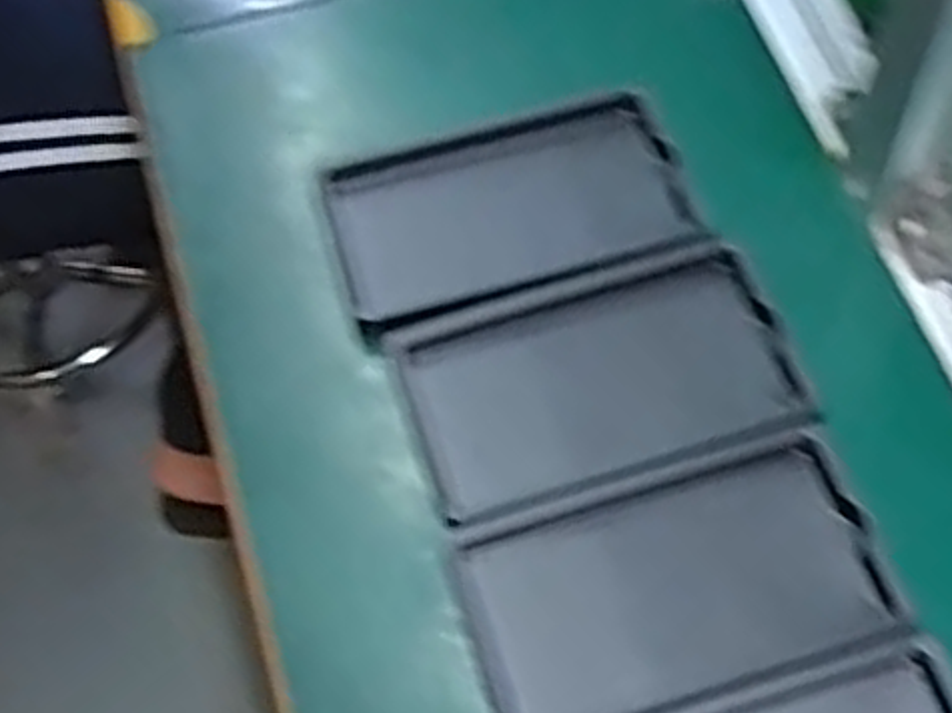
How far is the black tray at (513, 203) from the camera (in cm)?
56.4
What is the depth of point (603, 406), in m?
0.515
